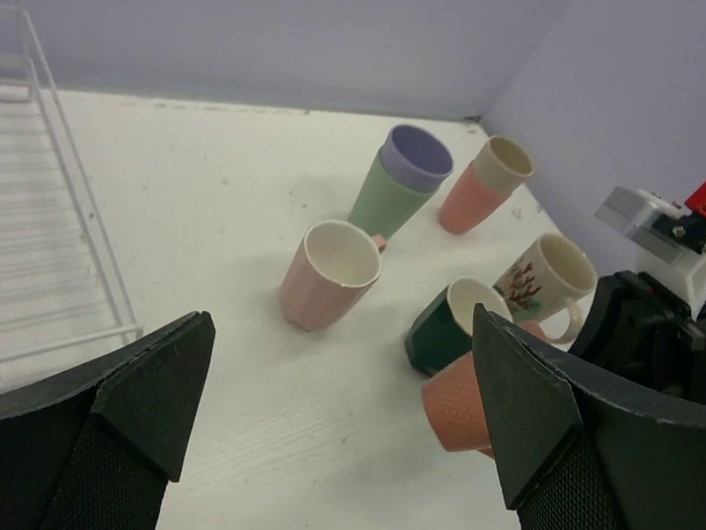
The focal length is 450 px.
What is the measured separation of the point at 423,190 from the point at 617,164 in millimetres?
519

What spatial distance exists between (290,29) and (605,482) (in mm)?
725

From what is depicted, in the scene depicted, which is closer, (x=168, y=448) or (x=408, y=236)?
(x=168, y=448)

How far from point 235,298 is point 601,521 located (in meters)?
0.453

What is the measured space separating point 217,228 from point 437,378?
0.318 metres

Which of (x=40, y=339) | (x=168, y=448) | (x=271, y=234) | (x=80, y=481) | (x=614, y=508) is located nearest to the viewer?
(x=614, y=508)

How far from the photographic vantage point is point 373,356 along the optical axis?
0.518 meters

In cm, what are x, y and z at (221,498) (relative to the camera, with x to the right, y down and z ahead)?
(-11.0, 19.5, 37.3)

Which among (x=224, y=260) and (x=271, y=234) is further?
(x=271, y=234)

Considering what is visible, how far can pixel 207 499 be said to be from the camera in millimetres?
369

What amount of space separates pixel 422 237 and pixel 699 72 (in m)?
0.526

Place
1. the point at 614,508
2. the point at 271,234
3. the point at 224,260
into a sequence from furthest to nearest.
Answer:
the point at 271,234, the point at 224,260, the point at 614,508

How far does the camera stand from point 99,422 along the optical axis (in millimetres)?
90

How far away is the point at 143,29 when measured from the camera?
0.581 metres

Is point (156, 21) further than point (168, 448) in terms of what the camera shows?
Yes

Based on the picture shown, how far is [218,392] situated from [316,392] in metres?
0.098

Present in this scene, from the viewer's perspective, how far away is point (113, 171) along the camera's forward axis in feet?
1.709

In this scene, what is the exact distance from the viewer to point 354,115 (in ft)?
2.635

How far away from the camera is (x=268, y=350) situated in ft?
1.539

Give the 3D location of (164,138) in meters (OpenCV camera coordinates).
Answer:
(-0.244, -0.163, 0.583)

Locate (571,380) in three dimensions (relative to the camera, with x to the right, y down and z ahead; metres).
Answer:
(0.041, 0.022, 0.082)

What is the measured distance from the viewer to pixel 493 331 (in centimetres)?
12.6

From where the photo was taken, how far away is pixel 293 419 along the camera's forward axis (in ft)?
1.434
